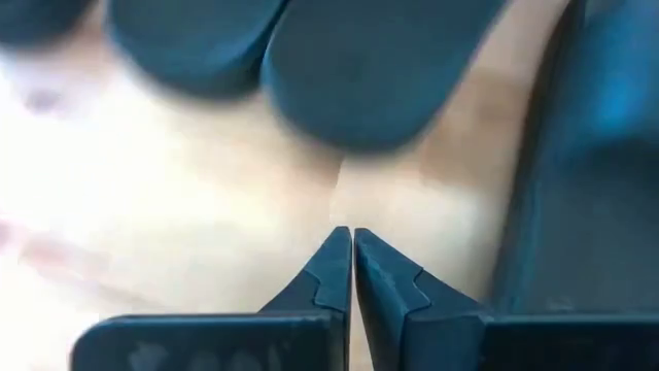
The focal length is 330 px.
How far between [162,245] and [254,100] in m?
0.078

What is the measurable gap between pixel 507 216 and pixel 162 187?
15.3cm

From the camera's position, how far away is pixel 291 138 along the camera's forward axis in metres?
0.154

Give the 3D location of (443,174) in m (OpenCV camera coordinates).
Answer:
(0.051, -0.005, 0.146)

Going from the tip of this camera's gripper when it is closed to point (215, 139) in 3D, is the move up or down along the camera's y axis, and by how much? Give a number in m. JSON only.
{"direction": "up", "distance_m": 0.040}

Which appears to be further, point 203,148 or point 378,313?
point 203,148

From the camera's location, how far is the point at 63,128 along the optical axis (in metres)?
0.162

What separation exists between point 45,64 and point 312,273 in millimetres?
186

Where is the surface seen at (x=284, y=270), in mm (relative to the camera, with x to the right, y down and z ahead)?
(-19, 37, 144)

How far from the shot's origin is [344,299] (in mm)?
62

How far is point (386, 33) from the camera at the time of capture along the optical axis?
0.110 metres

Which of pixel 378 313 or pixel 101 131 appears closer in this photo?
pixel 378 313

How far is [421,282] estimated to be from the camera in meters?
0.068

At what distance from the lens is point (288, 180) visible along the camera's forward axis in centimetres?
15.1

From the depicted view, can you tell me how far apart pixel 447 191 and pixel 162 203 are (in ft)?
0.420

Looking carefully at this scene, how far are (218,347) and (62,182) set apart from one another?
16.9cm

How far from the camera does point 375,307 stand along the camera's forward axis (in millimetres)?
80

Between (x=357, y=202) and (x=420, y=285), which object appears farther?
(x=357, y=202)

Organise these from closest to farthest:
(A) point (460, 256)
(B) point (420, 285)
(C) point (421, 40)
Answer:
(B) point (420, 285)
(C) point (421, 40)
(A) point (460, 256)

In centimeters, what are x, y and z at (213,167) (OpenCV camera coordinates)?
(-5.2, -0.8, 15.4)

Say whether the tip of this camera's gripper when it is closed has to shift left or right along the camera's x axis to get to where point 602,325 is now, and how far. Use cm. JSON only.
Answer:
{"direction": "right", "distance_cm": 1.9}

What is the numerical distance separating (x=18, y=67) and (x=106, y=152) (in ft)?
0.221

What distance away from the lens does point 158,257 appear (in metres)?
0.149

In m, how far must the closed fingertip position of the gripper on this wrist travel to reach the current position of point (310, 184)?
0.048

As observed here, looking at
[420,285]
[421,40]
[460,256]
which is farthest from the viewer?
[460,256]

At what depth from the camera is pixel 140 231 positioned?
0.496 ft

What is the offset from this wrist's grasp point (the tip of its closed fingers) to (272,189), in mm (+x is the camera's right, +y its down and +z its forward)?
(-35, -17, 41)
